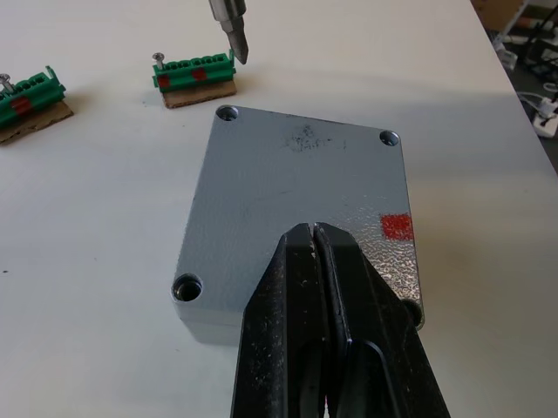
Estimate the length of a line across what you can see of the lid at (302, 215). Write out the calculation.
Actual size ≈ 7.5 cm
Edges: (186, 230), (408, 202)
Size in the image = √((408 - 186)² + (230 - 202)²) = 224 px
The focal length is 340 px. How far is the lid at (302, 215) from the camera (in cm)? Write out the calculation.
Distance = focal length × actual size / size in the image = 340 × 7.5 / 224 = 11.4 cm
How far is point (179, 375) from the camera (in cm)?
12.9
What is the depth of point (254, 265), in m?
0.099
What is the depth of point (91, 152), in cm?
17.8
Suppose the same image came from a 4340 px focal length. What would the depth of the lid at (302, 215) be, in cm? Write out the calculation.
Distance = focal length × actual size / size in the image = 4340 × 7.5 / 224 = 145.3 cm
